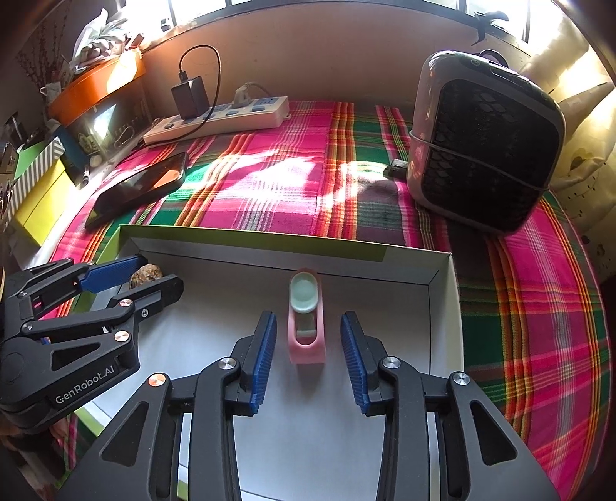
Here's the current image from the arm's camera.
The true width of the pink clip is 1.7 centimeters.
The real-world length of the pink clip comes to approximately 5.0 centimeters.
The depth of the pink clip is 11.2 centimeters.
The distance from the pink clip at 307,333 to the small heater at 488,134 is 16.2 centimeters.
